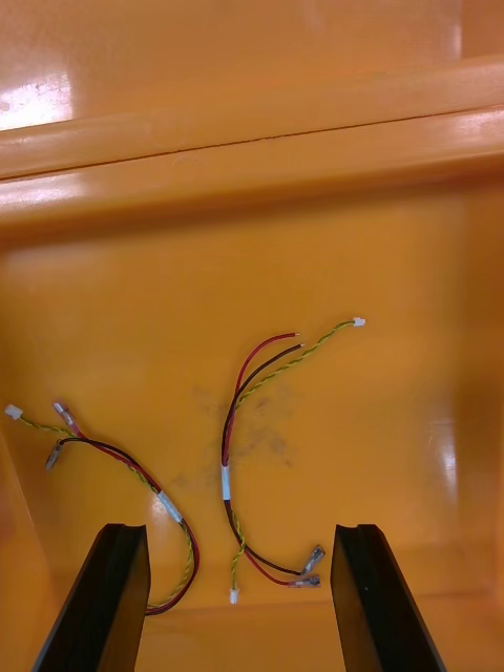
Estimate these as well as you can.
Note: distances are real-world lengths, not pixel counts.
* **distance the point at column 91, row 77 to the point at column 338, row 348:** 7.1 inches
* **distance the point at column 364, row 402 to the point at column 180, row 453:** 4.5 inches
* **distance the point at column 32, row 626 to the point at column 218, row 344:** 8.8 inches
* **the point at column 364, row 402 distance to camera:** 9.3 inches
